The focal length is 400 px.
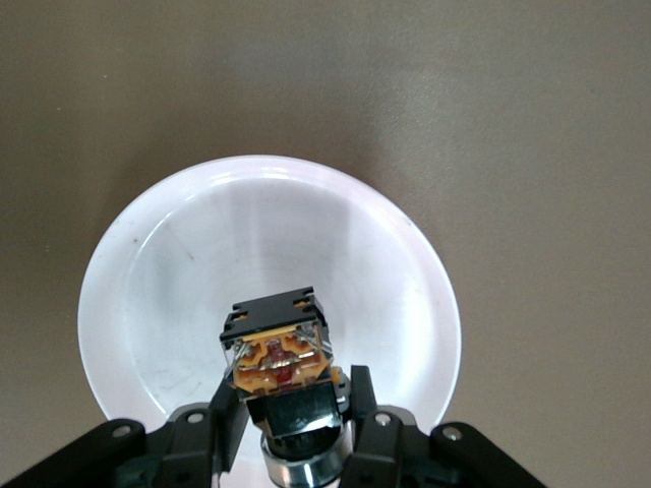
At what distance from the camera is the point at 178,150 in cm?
18.7

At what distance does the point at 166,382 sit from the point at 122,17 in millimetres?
180

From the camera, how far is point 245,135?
0.604 ft

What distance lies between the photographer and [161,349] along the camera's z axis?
20.7 centimetres

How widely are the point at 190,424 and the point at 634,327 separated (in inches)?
8.46

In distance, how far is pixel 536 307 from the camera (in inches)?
7.83

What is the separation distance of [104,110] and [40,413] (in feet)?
0.580

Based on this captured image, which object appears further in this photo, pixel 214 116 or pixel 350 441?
pixel 214 116

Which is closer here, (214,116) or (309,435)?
(309,435)

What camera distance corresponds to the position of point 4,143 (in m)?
0.189

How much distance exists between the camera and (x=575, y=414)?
21.3 centimetres

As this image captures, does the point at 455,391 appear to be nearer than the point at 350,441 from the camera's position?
No

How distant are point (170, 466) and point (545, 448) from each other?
0.699 feet

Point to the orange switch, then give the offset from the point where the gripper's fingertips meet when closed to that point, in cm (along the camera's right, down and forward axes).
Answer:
(280,351), offset (-0.5, -2.5, -3.4)

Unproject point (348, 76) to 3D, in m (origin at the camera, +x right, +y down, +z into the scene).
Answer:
(0.009, -0.076, 0.176)

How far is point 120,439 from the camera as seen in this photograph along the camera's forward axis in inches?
4.12

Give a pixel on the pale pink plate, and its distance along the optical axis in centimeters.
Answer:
(133, 264), 19.4 centimeters

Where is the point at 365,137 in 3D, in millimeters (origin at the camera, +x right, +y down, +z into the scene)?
(17, -50, 182)

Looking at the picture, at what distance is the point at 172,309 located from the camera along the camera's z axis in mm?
202
